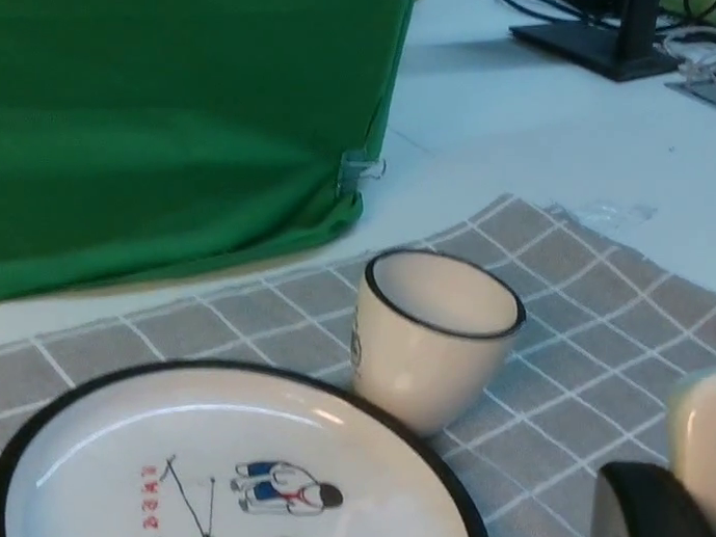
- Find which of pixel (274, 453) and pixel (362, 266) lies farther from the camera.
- That would be pixel (362, 266).
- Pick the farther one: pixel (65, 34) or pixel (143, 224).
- Farther: pixel (143, 224)
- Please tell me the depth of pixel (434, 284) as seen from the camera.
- 0.456 m from the camera.
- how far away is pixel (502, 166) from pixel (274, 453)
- Roughly 0.461 m in a straight line.
